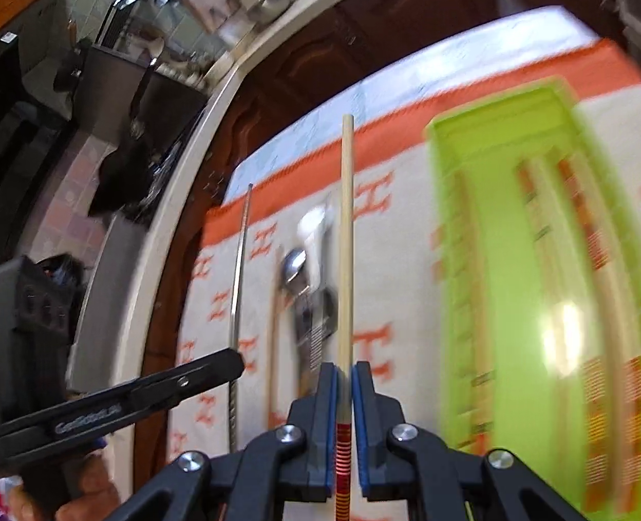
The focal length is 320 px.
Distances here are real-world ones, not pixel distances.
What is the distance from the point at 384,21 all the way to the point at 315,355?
0.786m

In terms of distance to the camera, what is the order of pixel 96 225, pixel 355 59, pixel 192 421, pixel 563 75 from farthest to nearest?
pixel 96 225, pixel 355 59, pixel 192 421, pixel 563 75

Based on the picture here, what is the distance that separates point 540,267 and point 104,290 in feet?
2.076

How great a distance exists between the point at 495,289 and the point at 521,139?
12.7cm

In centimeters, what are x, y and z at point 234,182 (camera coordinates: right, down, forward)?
(-17.2, -15.8, 60.1)

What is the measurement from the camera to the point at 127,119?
61.8cm

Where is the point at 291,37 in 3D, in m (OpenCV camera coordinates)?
(-0.086, -0.596, 0.684)

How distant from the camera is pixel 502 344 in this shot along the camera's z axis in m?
0.160

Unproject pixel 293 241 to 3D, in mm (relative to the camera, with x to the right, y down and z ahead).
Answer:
(-31, -21, 355)

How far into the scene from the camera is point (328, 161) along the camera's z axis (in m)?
0.373

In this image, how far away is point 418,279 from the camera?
0.224 m

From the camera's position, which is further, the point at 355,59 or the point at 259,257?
the point at 355,59

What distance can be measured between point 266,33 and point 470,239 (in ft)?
3.090

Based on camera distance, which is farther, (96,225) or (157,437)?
(96,225)

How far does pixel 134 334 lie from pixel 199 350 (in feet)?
0.502

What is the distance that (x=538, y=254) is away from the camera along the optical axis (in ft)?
0.537

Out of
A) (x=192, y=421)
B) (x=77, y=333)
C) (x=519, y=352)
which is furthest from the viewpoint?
(x=77, y=333)

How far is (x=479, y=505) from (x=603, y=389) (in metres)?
0.122

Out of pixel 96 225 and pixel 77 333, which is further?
pixel 96 225

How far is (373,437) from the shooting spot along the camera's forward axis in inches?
2.90

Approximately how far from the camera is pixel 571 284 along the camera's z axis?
141 millimetres

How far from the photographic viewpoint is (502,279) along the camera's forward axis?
0.578 ft

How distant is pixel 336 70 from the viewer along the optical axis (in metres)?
0.772
